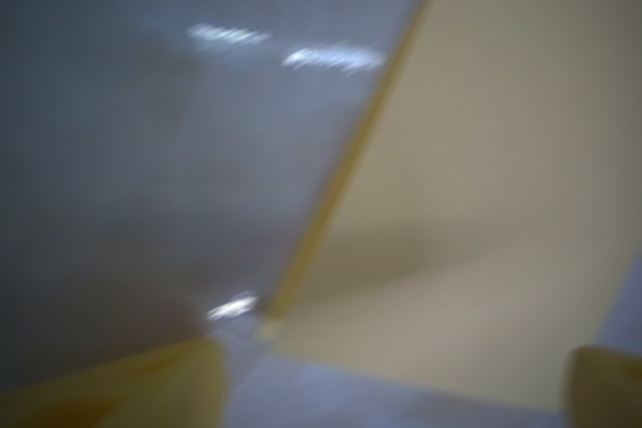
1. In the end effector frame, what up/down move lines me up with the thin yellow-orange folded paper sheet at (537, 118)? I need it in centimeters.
Target offset 3.1cm up.
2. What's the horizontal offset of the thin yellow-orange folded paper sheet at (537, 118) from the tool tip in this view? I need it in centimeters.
Best guess: 3.2cm to the right.
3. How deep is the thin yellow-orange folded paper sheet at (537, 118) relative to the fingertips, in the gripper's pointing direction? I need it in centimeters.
That'd be 4.6cm.
